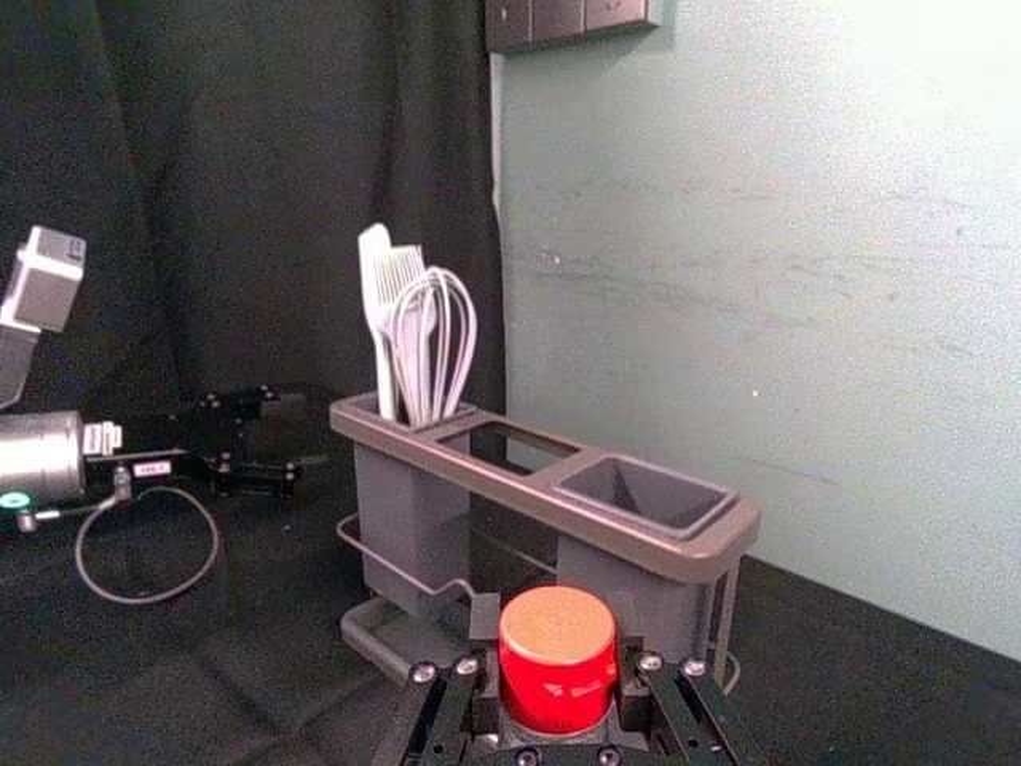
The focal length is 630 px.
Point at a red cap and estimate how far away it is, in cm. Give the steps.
Location: (559, 659)
Endpoints: (498, 660), (618, 660)
Size in pixels = 618 - 498 = 120 px
Actual size ≈ 2.5 cm
Distance = focal length * actual size / size in pixels = 630 * 2.5 / 120 = 13.1 cm
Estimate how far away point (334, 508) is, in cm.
57.4
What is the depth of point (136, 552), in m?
0.499
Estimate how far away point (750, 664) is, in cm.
39.5
